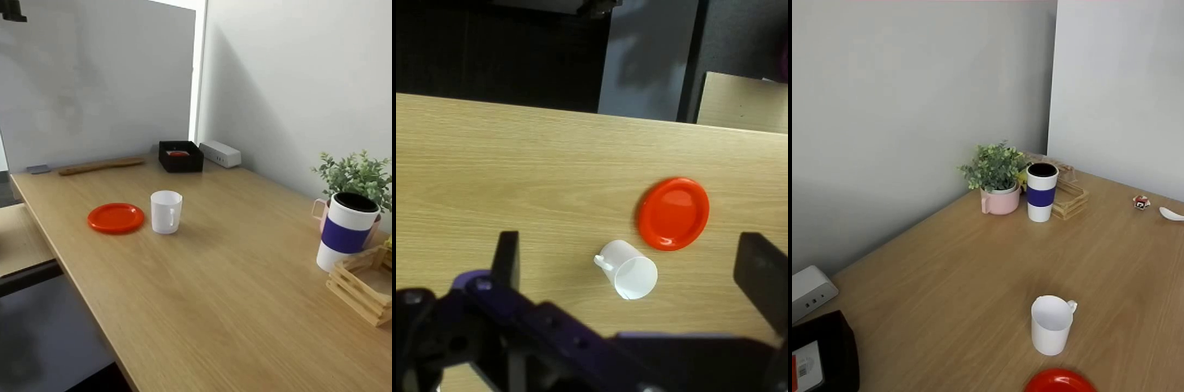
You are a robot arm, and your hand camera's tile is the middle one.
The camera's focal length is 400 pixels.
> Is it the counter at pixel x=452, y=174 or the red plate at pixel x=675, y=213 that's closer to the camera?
The counter
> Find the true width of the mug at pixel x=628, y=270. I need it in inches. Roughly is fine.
3 inches
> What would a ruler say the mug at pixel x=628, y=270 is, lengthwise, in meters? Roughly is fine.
0.11 meters
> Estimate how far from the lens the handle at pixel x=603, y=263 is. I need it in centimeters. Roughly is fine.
64 centimeters
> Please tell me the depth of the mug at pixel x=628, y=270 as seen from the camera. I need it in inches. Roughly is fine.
25 inches
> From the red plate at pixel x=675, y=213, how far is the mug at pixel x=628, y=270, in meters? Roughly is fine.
0.15 meters
